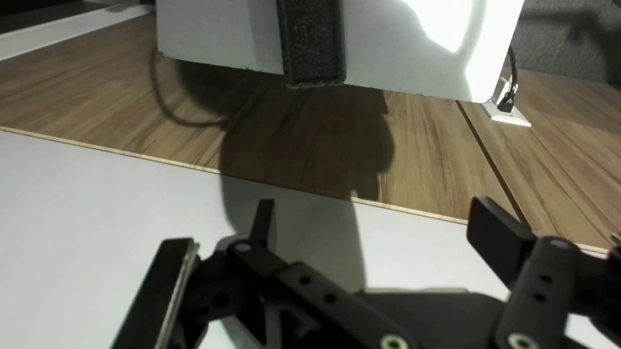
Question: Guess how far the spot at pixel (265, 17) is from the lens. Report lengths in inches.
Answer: 12.1 in

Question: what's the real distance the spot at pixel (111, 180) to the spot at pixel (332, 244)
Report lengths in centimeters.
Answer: 28.0 cm

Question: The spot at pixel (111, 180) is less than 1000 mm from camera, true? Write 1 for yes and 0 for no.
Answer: 1

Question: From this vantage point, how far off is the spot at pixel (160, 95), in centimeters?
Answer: 66.6 cm

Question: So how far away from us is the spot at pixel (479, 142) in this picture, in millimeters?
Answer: 653 mm

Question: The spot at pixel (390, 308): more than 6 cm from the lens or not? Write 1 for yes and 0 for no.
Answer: 1

